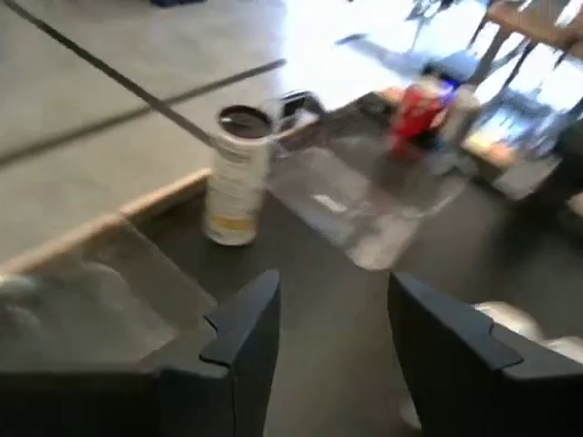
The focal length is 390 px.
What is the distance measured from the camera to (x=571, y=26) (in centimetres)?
166.8

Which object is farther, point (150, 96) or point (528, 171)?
point (150, 96)

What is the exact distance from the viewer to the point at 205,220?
0.495 metres

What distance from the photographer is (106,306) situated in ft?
1.272

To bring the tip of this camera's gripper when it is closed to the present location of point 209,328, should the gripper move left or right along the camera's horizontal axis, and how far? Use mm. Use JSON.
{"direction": "left", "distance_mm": 27}

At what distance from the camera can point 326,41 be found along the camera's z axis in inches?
128.81

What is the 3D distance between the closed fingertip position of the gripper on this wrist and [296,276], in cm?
35.1

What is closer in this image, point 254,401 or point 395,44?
point 254,401

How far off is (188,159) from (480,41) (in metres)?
2.645

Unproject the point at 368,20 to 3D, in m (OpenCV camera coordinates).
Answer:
(0.748, -1.926, 3.800)

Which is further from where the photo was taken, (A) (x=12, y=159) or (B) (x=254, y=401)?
(A) (x=12, y=159)

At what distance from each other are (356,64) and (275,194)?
2753 millimetres

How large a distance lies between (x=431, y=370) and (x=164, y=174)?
1810mm

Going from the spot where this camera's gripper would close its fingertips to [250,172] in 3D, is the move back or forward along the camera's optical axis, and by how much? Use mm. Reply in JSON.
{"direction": "forward", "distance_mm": 282}

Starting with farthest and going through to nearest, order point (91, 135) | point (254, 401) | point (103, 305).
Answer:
point (91, 135)
point (103, 305)
point (254, 401)

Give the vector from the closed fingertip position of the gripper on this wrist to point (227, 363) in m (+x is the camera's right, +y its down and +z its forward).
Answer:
(-0.022, 0.002, -0.051)

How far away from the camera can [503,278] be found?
51.4cm

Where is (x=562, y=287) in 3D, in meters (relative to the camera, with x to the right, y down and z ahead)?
(0.370, 0.094, 0.523)

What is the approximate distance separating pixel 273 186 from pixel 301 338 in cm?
22.6

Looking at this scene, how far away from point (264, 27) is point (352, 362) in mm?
3321

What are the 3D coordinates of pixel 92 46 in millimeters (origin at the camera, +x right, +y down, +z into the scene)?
(-1246, -1078, 2480)

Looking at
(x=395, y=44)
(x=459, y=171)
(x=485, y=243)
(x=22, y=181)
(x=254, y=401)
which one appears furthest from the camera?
(x=395, y=44)

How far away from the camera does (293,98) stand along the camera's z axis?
69.1cm

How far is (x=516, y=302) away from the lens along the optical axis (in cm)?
48.9

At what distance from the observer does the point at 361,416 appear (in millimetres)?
356

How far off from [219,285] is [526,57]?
2785mm

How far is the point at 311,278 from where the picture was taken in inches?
18.09
